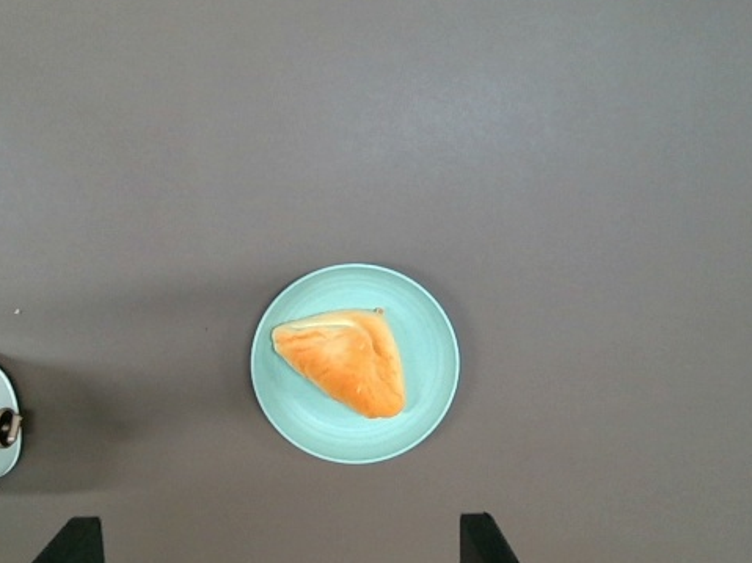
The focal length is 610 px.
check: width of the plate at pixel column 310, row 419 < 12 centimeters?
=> No.
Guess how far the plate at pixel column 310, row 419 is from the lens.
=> ~605 millimeters.
